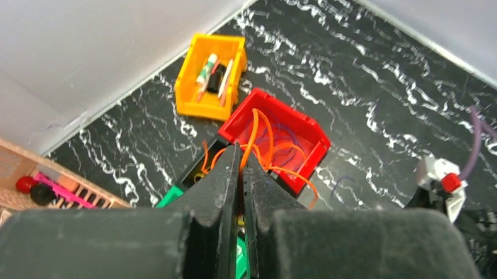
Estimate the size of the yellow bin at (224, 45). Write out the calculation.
True size ≈ 18.9 cm
Opposite edges: (204, 117), (216, 34)
Size in the image = sqrt((216 - 204)^2 + (117 - 34)^2) = 84 px
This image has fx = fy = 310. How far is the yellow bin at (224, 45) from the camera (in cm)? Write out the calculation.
Distance from the camera = focal length * true size / size in the image = 310 * 18.9 / 84 = 69.8 cm
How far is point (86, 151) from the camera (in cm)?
67.9
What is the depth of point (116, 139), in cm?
68.5
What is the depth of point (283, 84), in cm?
69.8
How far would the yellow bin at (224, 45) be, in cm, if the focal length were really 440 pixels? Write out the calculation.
Distance from the camera = focal length * true size / size in the image = 440 * 18.9 / 84 = 99.0 cm
